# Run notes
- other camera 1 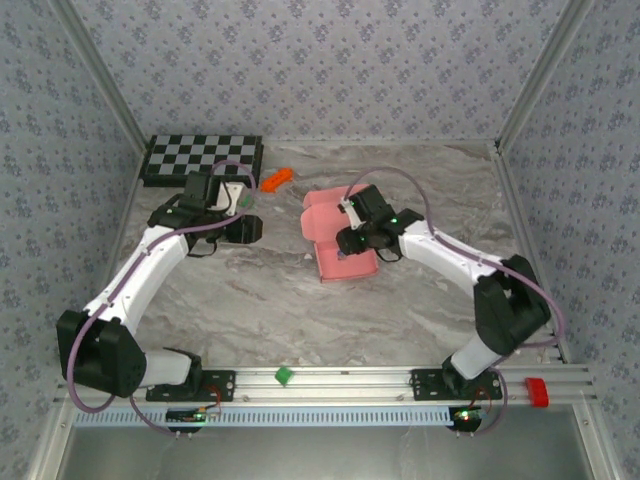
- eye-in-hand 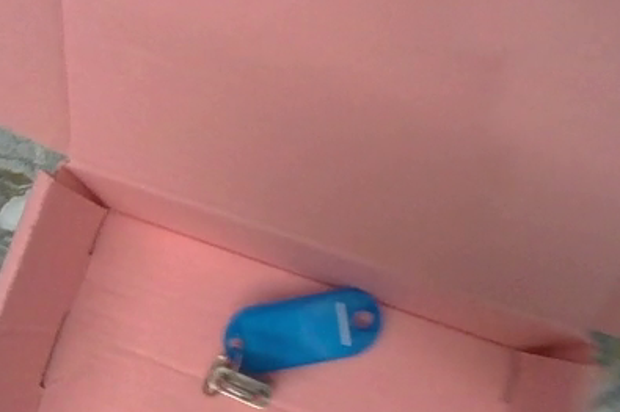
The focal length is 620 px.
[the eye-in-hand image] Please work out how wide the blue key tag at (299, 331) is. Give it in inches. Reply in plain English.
Width-wise, the blue key tag at (299, 331) comes in at 0.8 inches.
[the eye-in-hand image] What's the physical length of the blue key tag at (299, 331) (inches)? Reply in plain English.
The length of the blue key tag at (299, 331) is about 1.9 inches.
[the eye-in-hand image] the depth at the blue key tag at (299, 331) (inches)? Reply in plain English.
From where the picture was taken, the blue key tag at (299, 331) is about 7.3 inches away.
